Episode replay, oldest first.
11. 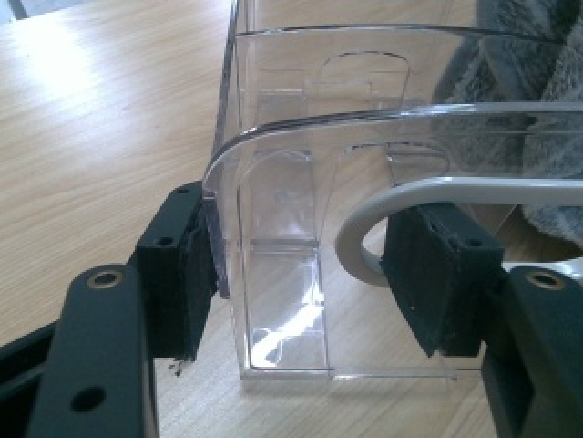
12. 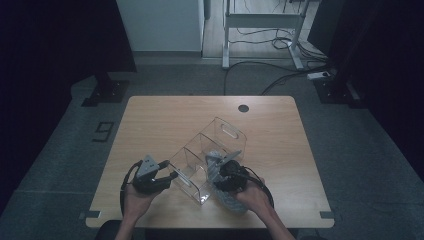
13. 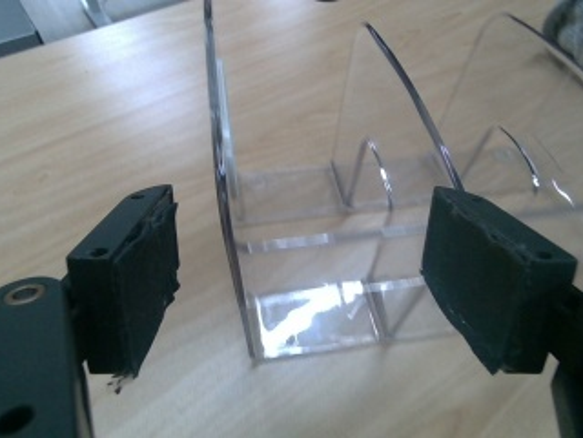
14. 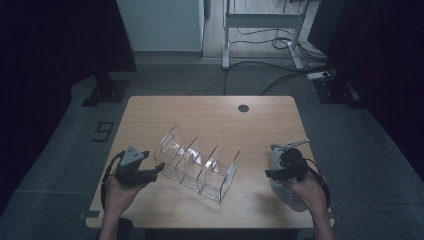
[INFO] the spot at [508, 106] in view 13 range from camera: 0.369 m
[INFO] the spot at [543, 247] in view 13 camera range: 0.078 m
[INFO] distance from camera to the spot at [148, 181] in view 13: 0.303 m
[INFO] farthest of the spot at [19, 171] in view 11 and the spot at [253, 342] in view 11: the spot at [19, 171] in view 11
